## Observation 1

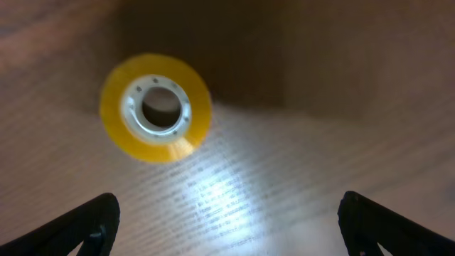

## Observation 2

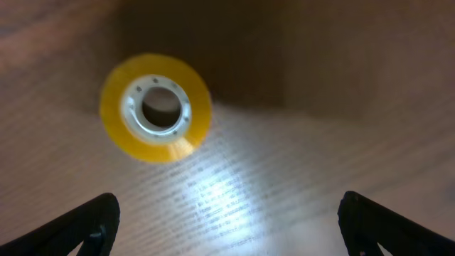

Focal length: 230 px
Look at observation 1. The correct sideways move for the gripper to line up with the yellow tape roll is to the left.
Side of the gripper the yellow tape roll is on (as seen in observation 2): left
